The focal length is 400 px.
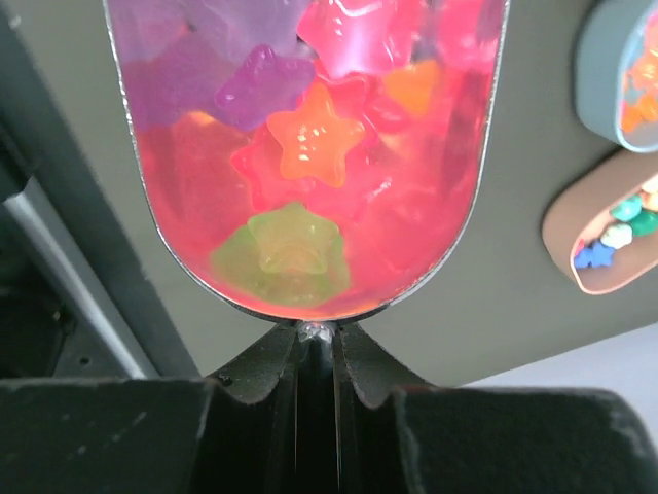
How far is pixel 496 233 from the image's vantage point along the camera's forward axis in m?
0.330

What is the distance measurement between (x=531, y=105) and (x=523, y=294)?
7.50 inches

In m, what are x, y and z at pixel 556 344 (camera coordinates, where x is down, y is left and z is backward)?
(0.107, -0.260, -0.456)

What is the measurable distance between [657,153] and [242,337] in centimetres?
33.9

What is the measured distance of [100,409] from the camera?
0.032 meters

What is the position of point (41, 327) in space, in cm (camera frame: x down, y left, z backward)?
(4.5, 16.7, -23.1)

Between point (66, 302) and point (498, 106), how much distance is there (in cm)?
31.0

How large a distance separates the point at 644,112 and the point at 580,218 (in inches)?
3.17

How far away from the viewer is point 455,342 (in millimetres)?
404

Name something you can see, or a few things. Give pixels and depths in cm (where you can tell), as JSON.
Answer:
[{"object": "pink tray", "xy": [564, 221], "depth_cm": 30.6}, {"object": "metal scoop", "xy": [175, 195]}]

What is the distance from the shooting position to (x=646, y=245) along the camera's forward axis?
34.4 cm

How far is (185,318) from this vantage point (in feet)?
0.987

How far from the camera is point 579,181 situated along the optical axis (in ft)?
1.032

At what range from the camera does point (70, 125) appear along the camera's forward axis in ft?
0.683

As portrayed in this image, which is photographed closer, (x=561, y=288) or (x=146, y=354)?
(x=146, y=354)

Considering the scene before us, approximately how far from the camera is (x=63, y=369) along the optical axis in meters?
0.292

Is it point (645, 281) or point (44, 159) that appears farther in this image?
point (645, 281)

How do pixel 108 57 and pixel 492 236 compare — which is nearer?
pixel 108 57
